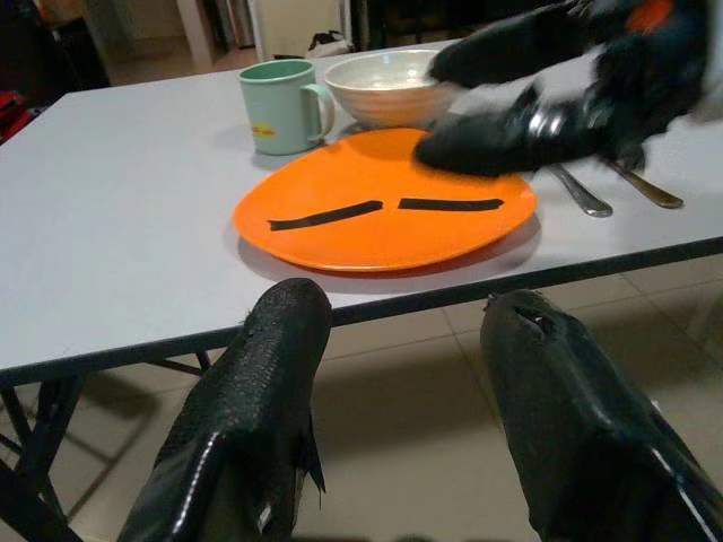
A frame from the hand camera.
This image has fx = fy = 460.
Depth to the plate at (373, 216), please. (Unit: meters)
0.368 meters.

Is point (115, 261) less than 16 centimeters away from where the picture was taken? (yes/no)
No.

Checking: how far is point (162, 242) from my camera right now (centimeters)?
37.9 centimeters.

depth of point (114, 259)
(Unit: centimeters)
36.9 centimeters.

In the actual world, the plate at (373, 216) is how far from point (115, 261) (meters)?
0.208 meters.

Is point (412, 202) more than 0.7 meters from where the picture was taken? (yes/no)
No.

